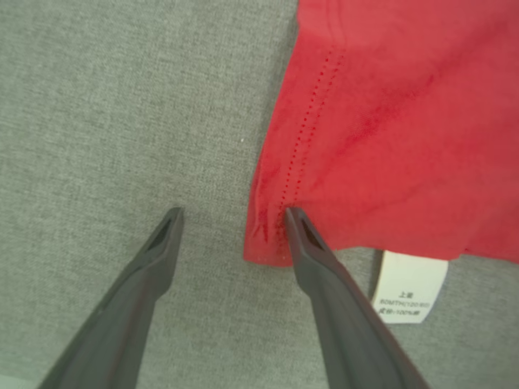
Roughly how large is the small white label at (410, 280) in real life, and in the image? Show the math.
Actual size ~ 2.8 cm
Edges: (400, 323), (416, 257)
Size in pixels = sqrt((416 - 400)**2 + (323 - 257)**2) = 68 px
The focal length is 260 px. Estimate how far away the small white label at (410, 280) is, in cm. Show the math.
Depth = focal length * actual size / size in pixels = 260 * 2.8 / 68 = 10.7 cm
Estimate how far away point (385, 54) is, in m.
0.10
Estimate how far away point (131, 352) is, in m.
0.06
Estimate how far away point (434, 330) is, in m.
0.10
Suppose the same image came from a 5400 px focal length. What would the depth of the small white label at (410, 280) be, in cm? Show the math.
Depth = focal length * actual size / size in pixels = 5400 * 2.8 / 68 = 222.4 cm
